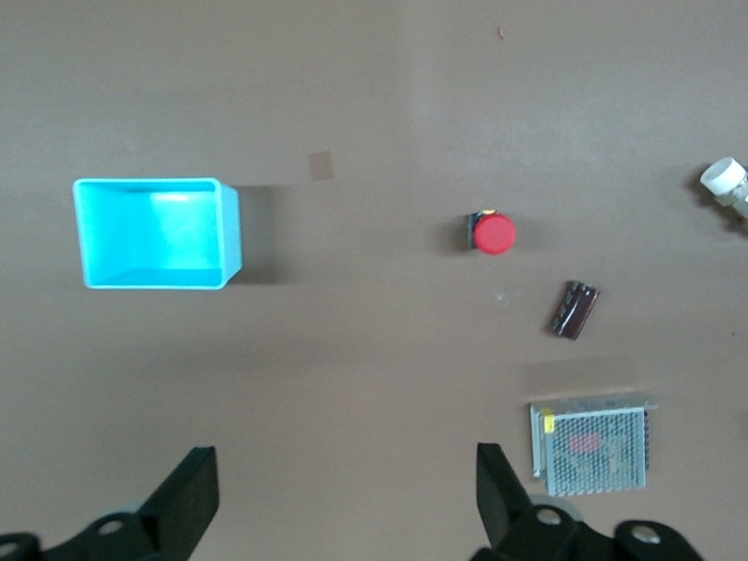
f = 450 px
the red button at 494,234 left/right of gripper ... right
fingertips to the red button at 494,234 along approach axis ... 266 mm
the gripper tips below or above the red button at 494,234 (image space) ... below
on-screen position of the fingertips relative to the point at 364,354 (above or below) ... below
